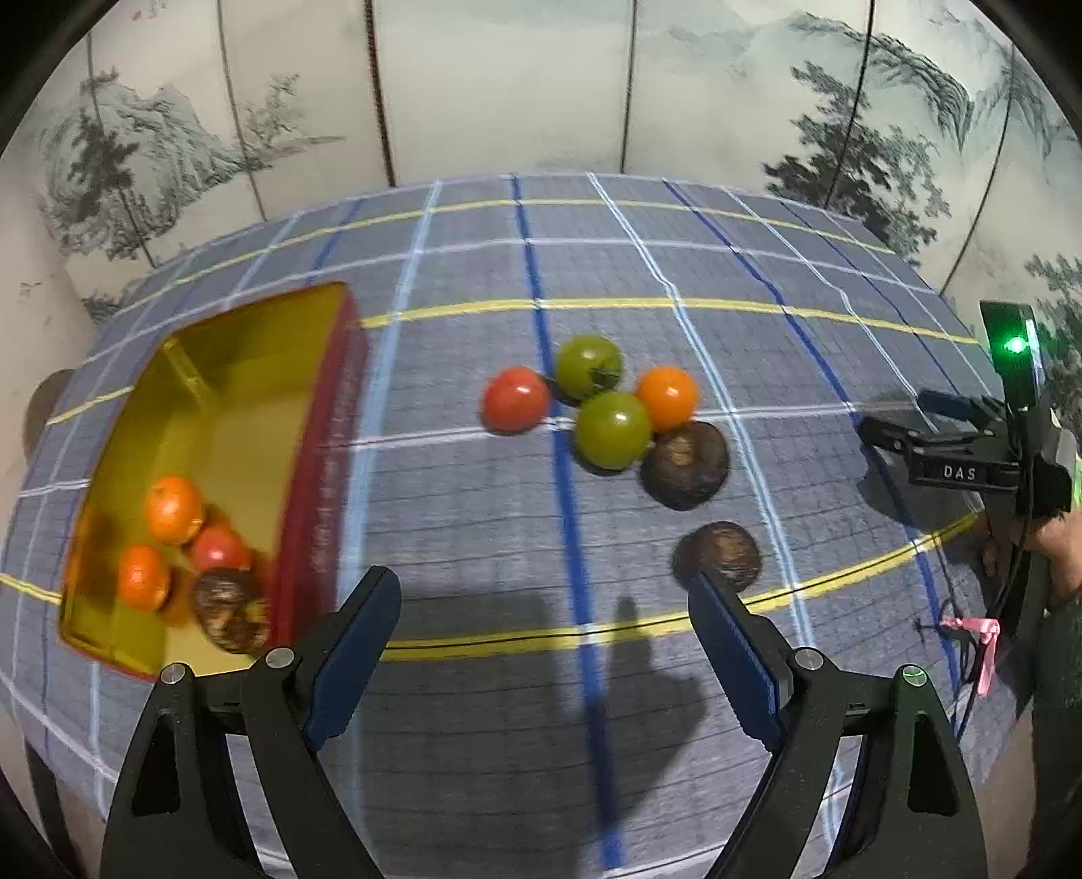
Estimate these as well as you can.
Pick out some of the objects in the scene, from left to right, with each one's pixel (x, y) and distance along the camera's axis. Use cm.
- red tomato: [217, 545]; 14.6 cm
- brown mushroom: [228, 604]; 12.7 cm
- red tomato: [518, 399]; 19.8 cm
- green tomato: [586, 366]; 20.5 cm
- green tomato: [613, 430]; 18.1 cm
- orange fruit: [669, 395]; 19.3 cm
- brown mushroom: [688, 465]; 17.7 cm
- brown mushroom: [726, 548]; 15.7 cm

